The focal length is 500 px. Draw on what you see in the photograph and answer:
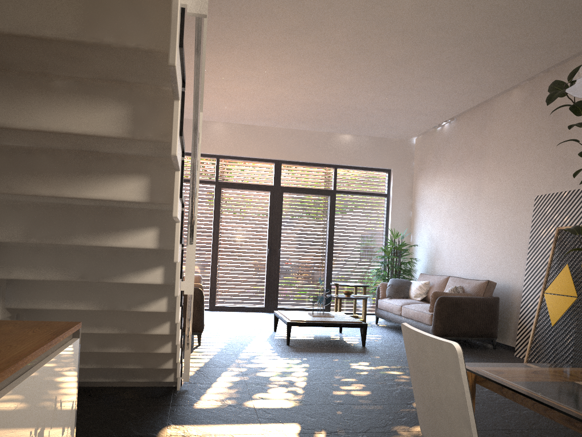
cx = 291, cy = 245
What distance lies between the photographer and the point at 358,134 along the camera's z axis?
30.7 ft

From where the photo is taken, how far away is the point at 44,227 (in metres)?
2.05

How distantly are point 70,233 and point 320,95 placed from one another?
572cm

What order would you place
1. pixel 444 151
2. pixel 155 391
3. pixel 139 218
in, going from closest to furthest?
pixel 139 218, pixel 155 391, pixel 444 151

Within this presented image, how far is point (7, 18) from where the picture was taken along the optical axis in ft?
4.00

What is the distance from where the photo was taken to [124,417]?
3.35 metres

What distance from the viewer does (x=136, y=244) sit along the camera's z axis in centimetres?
212

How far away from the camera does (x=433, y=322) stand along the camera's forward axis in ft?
21.5

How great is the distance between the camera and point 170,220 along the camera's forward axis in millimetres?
2148

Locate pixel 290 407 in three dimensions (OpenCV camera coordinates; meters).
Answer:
(0.00, 1.20, 3.75)

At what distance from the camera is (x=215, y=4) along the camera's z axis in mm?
4682

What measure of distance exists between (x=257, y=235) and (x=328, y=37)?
16.0 ft

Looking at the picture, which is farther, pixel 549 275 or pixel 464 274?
pixel 464 274

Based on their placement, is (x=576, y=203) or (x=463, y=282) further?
(x=463, y=282)

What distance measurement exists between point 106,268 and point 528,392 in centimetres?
185

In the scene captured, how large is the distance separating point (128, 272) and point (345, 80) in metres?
4.96

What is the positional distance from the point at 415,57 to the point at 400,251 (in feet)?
13.9

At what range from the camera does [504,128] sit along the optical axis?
7.09 metres

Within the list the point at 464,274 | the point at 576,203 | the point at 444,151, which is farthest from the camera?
the point at 444,151

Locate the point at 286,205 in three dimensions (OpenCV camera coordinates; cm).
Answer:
(-9, -78, 972)

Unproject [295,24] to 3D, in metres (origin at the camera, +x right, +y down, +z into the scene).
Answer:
(0.04, -2.21, 5.02)

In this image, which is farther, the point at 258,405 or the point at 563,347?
the point at 563,347

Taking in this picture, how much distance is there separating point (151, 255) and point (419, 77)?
500 cm
